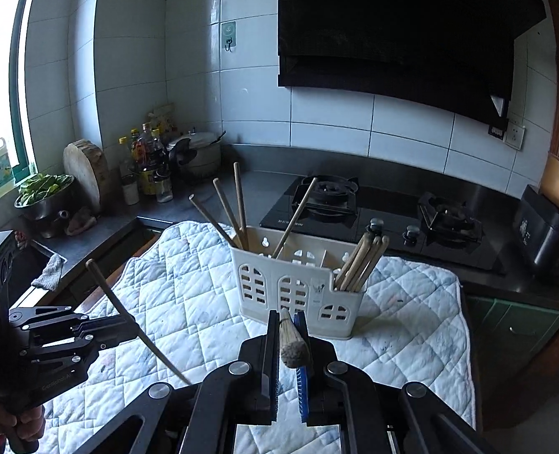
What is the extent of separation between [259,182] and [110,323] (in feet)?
2.883

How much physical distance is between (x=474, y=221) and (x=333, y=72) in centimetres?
70.0

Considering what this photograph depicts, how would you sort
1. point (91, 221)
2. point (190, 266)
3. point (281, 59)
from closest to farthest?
point (190, 266)
point (91, 221)
point (281, 59)

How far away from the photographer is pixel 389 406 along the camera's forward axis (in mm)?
59

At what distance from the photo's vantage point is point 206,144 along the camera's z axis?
983mm

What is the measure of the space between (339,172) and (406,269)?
0.602 meters

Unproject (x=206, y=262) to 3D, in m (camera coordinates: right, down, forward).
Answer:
(-0.160, 0.075, 0.541)

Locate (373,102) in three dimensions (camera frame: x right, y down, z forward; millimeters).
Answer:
(355, -486, 859)

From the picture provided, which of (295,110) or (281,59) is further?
(295,110)

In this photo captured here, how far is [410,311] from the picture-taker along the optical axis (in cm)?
40.8

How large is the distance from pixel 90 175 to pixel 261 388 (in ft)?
3.050

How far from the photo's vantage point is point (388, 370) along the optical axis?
0.311m

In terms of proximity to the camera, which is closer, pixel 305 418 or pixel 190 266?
pixel 305 418

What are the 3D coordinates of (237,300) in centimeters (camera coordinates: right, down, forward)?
(-7.6, 13.1, 44.6)

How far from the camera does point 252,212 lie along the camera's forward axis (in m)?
0.788

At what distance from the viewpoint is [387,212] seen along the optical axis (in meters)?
0.798

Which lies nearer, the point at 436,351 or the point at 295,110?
the point at 436,351

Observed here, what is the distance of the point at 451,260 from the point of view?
57.8 cm

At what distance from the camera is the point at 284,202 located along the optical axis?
83.6cm

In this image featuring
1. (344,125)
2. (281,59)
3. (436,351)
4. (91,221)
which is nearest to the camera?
(436,351)

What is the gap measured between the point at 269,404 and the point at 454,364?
1.352 feet

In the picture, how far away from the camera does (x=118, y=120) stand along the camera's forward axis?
0.873 m

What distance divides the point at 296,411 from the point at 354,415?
286 mm
